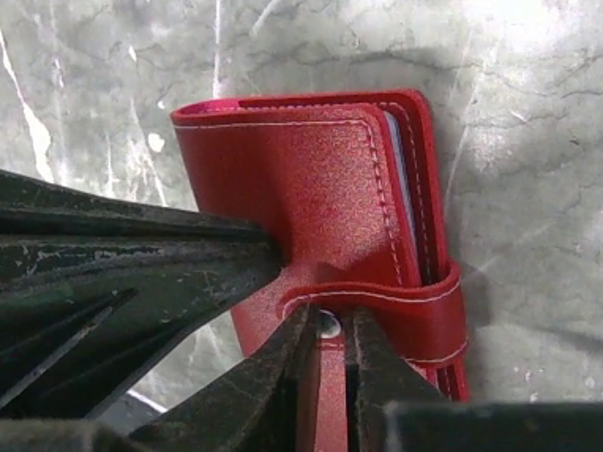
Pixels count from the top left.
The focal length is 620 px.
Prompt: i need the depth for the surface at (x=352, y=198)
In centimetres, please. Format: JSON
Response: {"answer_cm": 13.8}

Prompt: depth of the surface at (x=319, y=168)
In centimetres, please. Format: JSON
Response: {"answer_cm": 14.0}

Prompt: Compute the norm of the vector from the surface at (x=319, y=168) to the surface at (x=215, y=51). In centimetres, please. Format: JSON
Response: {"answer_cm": 5.5}

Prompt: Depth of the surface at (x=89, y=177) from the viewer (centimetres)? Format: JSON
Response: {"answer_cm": 25.1}

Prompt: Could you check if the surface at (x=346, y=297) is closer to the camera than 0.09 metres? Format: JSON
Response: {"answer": false}

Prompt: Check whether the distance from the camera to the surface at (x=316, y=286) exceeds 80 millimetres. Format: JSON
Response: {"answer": true}

